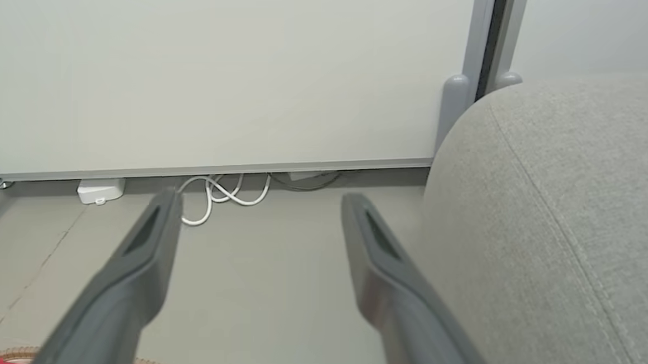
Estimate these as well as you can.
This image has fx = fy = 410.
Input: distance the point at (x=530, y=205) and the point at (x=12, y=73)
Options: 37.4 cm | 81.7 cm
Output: 81.7 cm
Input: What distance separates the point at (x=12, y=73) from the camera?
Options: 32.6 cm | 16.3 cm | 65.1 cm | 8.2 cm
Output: 65.1 cm
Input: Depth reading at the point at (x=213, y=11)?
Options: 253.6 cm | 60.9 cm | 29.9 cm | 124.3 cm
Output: 60.9 cm
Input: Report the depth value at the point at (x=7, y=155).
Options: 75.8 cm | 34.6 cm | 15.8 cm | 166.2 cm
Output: 75.8 cm
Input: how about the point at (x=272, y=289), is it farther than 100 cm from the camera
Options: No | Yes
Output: No
